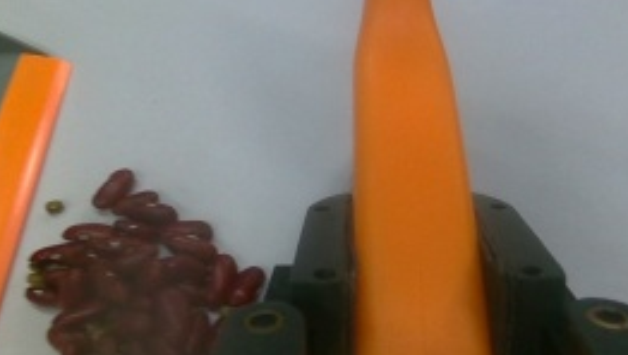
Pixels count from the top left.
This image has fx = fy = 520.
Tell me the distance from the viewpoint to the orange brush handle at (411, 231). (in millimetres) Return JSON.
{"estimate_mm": 91}
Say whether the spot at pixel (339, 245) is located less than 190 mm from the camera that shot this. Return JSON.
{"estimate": true}
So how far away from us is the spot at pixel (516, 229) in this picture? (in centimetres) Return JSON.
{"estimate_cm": 8.8}
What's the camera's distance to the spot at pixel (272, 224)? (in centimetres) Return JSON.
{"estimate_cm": 17.0}
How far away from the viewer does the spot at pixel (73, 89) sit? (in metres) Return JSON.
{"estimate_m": 0.207}
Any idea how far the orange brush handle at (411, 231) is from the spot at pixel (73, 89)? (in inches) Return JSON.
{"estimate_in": 6.5}
